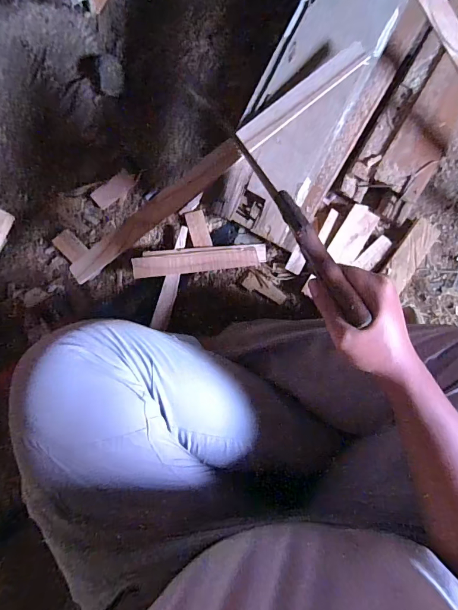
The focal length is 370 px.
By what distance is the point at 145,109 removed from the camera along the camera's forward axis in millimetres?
697

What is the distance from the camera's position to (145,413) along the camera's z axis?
416mm

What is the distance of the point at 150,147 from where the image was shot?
2.279ft

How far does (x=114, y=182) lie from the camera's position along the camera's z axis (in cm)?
69.2

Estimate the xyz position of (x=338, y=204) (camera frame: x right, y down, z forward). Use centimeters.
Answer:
(20.7, -18.9, 67.1)

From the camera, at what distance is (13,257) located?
2.243 feet

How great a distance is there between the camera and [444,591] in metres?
0.279

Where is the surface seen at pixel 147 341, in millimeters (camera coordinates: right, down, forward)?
(-92, 41, 448)

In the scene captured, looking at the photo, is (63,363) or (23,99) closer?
(63,363)

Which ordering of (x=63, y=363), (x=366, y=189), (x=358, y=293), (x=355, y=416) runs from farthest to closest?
1. (x=366, y=189)
2. (x=355, y=416)
3. (x=63, y=363)
4. (x=358, y=293)

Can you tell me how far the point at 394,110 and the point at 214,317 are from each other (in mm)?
487

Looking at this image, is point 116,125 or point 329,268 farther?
point 116,125

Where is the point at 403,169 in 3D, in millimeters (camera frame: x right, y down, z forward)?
(312, -242, 626)

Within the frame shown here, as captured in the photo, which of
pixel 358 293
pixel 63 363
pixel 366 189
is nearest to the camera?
pixel 358 293

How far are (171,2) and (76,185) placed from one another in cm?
40.8

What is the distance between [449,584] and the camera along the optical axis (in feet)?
0.973

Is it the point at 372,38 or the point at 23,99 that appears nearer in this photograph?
the point at 372,38

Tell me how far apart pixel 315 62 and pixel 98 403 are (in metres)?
0.525

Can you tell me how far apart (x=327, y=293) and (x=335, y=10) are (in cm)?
42.0

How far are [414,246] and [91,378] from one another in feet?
1.886

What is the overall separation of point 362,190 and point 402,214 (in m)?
0.085

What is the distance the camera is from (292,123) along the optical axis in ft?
1.714

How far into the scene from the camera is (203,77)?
692 mm
